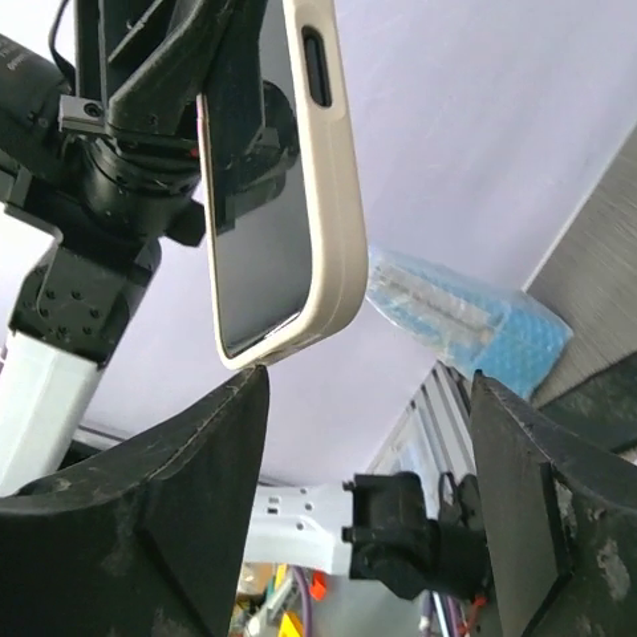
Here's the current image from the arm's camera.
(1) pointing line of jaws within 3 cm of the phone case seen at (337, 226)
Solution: no
